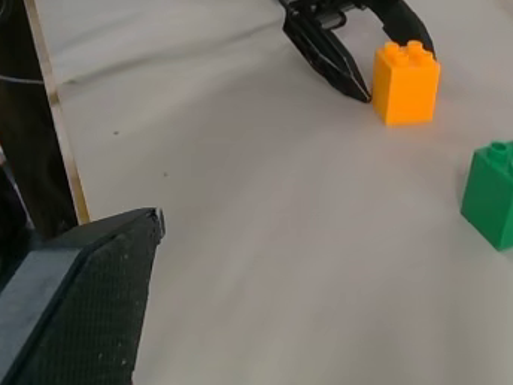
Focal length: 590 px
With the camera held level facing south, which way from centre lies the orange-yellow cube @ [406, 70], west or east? west
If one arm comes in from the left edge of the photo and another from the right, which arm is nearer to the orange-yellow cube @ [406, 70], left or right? right
